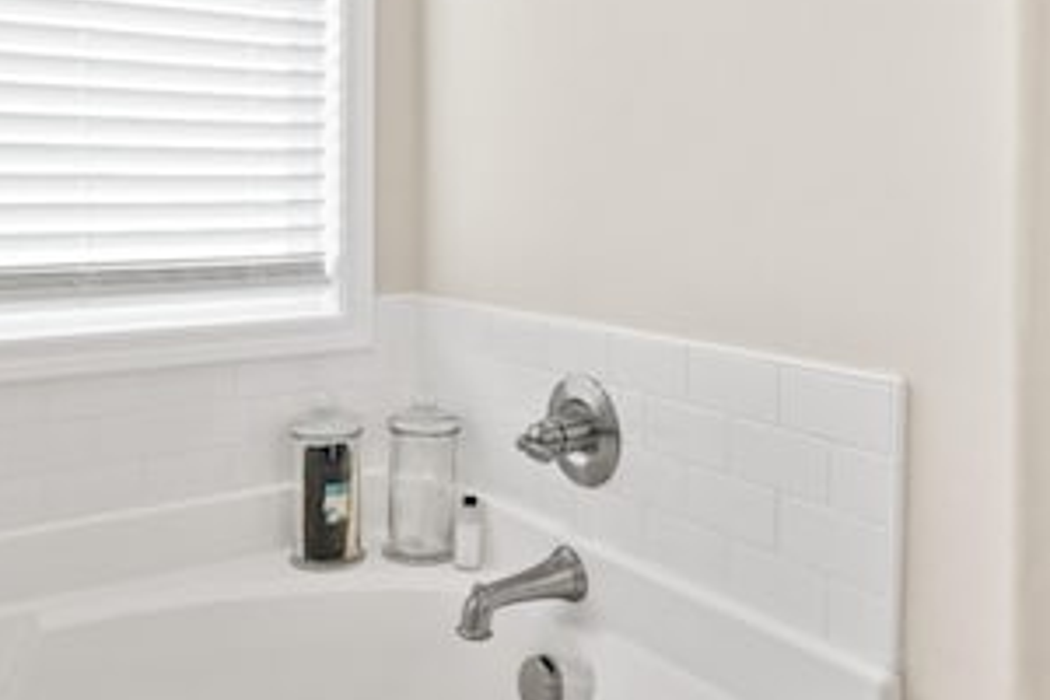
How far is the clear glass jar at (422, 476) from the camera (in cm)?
175.0
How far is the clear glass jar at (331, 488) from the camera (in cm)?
169.1
